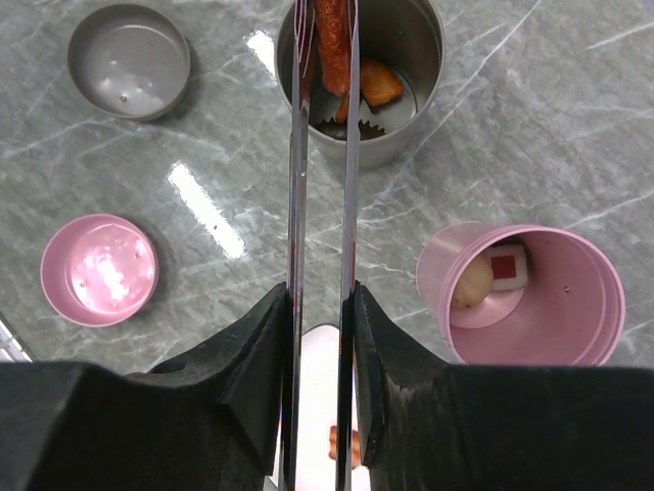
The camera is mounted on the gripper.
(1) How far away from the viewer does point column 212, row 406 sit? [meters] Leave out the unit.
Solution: 0.058
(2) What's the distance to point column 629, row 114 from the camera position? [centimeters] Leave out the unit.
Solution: 37.2
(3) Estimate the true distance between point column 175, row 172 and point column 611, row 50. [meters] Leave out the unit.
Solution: 0.438
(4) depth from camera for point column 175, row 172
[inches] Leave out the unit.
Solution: 16.3
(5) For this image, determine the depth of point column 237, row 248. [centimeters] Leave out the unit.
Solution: 41.4
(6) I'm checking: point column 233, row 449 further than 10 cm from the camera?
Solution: no
